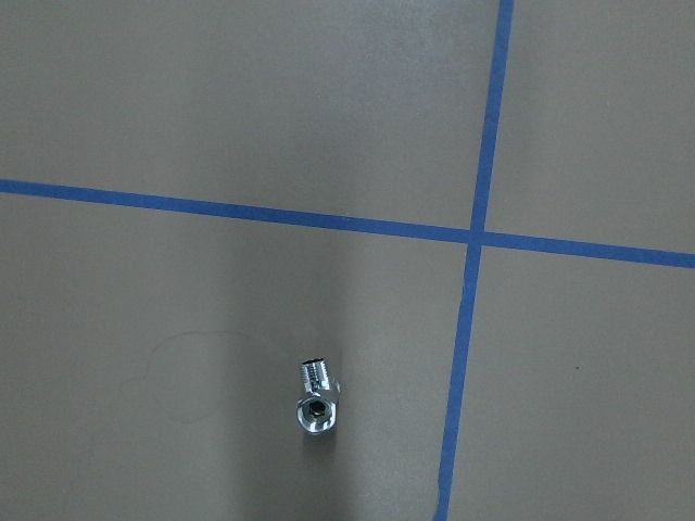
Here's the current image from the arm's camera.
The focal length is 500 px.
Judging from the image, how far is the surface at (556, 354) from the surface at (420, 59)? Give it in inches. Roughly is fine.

9

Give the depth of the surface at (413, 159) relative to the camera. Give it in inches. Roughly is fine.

14

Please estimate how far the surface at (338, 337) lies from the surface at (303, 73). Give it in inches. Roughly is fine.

8

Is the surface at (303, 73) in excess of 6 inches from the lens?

yes

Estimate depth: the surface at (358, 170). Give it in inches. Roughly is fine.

14

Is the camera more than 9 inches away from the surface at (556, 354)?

yes

